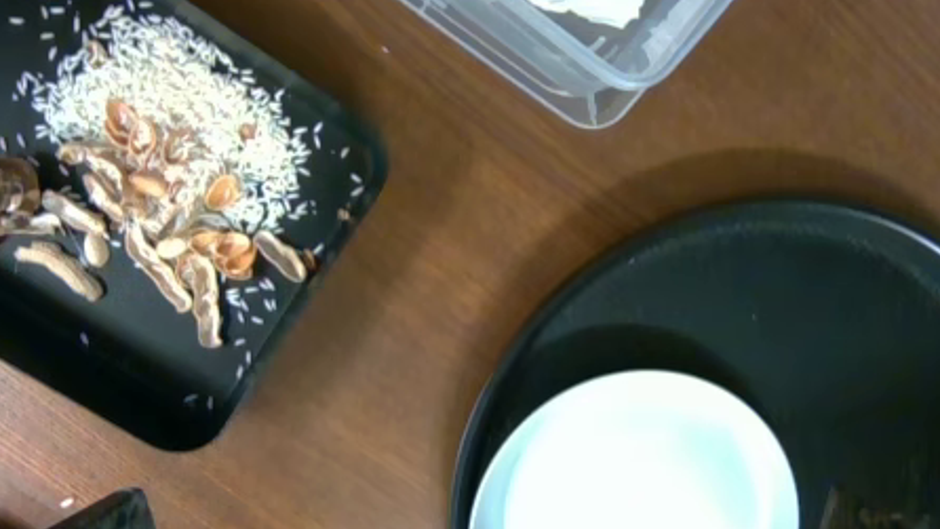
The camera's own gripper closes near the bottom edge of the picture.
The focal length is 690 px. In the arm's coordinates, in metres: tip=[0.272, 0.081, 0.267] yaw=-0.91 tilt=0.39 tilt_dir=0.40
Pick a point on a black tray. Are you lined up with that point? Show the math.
Black tray: at (791, 300)
Going straight down, the gripper lands at: (440, 301)
Error right in the picture ≈ 0.199 m
Error up in the picture ≈ 0.001 m
Picture right, in the arm's axes = (cos(yaw), sin(yaw)) = (cos(-0.91), sin(-0.91)) = (0.614, -0.790)
Picture up, in the arm's axes = (-sin(yaw), cos(yaw)) = (0.790, 0.614)
Move = error right × picture right + error up × picture up = 0.199 × (0.614, -0.790) + 0.001 × (0.790, 0.614) = (0.123, -0.157) m
Target = tip + move = (0.272, 0.081) + (0.123, -0.157) = (0.395, -0.076) m
Distance to move = √(0.123² + (-0.157)²) = 0.199 m
Lined up (within 0.02 m)? 0.199 ≥ 0.02, so no
